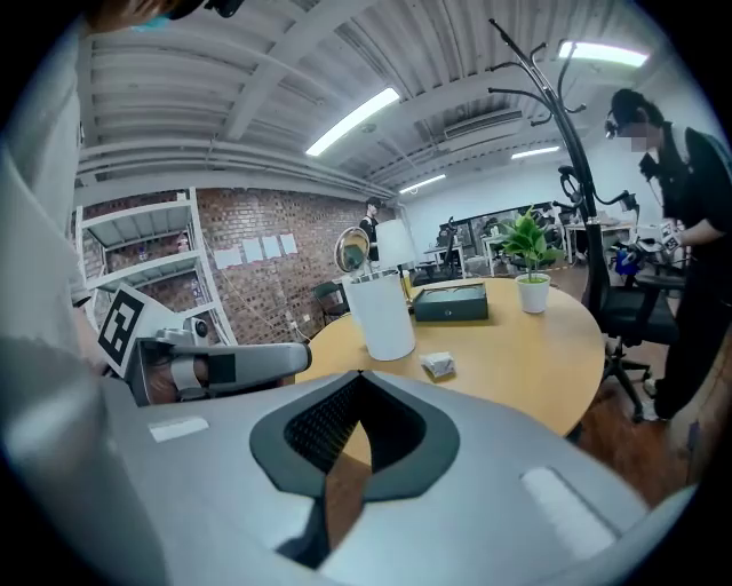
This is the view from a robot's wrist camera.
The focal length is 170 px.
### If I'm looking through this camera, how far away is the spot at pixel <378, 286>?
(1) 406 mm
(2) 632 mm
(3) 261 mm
1

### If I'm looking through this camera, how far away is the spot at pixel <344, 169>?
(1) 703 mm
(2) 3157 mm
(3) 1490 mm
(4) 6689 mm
2

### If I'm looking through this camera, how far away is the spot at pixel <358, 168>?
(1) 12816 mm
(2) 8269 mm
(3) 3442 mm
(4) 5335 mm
3

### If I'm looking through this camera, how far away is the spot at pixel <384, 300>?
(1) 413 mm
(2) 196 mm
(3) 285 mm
1

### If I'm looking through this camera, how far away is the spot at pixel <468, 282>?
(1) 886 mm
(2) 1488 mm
1

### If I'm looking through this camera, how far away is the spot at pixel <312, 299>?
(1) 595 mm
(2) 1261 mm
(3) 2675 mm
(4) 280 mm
3

